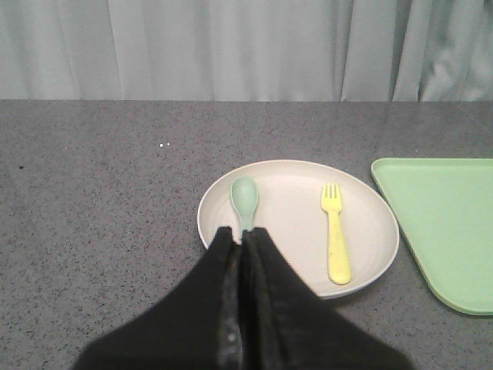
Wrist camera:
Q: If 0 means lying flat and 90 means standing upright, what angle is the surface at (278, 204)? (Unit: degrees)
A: ~7 deg
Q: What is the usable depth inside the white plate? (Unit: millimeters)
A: ~28 mm
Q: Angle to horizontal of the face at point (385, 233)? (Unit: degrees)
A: ~53 deg
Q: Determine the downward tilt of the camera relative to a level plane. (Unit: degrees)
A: ~36 deg
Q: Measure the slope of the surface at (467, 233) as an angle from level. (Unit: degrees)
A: ~2 deg
